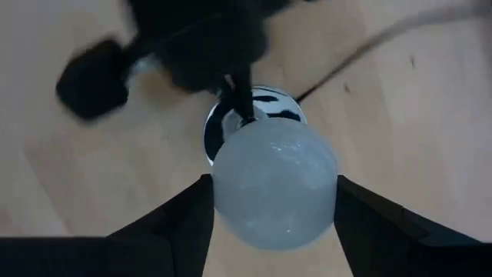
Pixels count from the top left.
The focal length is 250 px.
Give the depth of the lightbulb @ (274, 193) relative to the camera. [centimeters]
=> Roughly 9.8 centimetres.
